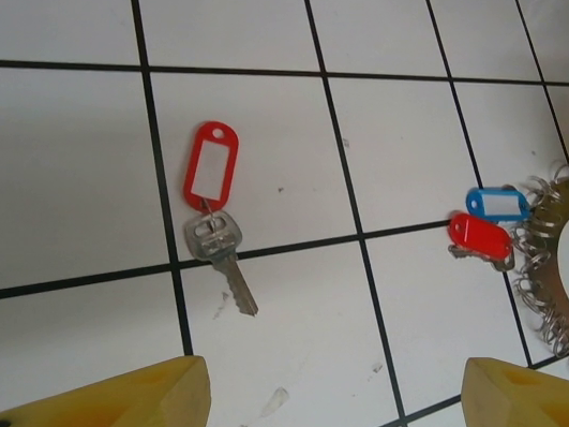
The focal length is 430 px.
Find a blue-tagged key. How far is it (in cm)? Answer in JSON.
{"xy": [495, 204], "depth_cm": 28.3}
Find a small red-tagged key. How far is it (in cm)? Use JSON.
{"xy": [216, 142], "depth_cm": 21.4}
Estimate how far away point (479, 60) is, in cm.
31.5
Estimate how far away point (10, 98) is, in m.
0.182
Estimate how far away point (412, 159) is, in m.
0.266
